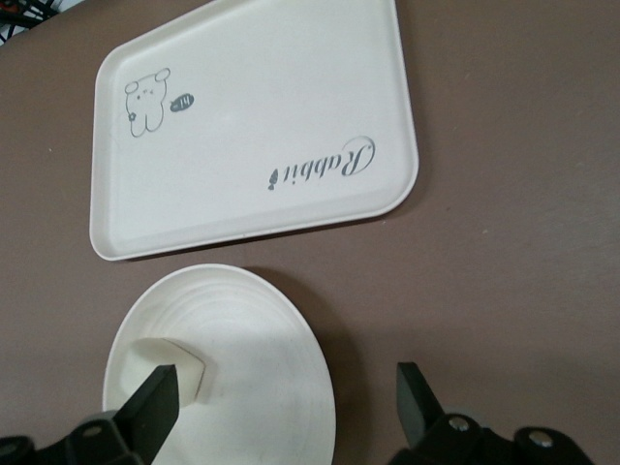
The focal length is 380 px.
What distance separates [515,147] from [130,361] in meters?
0.314

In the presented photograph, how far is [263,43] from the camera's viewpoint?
31.8cm

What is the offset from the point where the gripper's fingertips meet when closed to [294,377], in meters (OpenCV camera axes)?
(-0.002, 0.036, 0.087)

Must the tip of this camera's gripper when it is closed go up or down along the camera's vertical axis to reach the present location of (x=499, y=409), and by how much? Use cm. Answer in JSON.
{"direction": "down", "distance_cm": 4.2}

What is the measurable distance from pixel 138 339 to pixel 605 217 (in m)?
0.338

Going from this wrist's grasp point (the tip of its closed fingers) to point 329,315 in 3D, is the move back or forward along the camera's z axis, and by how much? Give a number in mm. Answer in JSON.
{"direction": "forward", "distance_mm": 99}

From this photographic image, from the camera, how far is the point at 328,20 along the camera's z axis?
11.65 inches

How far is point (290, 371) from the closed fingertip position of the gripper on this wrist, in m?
0.095

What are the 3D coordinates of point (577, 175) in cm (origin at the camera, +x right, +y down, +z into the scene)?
(15.5, -3.4, 21.7)

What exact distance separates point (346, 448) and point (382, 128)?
0.712 feet

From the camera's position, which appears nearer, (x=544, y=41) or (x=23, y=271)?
(x=544, y=41)

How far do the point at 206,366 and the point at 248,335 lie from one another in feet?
0.153

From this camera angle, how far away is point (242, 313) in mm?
282

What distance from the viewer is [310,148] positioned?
28.3 cm

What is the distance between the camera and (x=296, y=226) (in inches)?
10.69

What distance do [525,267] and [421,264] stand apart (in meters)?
0.060

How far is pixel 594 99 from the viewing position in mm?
220

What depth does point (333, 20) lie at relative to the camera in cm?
29.4

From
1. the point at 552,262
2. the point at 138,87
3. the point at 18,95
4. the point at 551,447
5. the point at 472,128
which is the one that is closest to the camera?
the point at 551,447

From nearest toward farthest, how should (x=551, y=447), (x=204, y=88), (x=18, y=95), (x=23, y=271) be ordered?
(x=551, y=447)
(x=204, y=88)
(x=23, y=271)
(x=18, y=95)

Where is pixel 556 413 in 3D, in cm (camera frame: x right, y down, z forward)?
(13.4, 9.9, 20.4)

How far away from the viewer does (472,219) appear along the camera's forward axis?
9.29 inches

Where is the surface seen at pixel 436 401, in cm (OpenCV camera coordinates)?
(3.9, 5.3, 11.8)

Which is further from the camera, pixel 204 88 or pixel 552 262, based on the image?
pixel 204 88

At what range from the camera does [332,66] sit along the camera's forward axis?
28.8 cm

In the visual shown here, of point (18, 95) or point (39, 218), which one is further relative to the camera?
point (18, 95)

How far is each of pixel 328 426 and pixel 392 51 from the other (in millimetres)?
257
